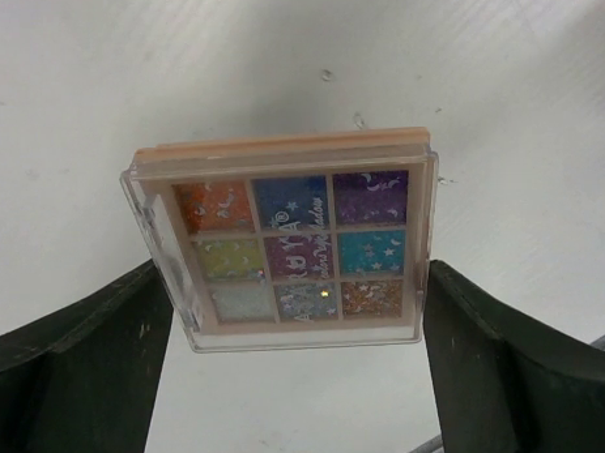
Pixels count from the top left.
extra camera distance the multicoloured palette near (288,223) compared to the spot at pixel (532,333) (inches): 1.6
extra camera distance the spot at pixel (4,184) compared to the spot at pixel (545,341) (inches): 4.8
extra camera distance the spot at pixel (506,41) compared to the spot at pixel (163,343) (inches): 0.9
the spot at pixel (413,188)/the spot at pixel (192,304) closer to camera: spot at pixel (413,188)
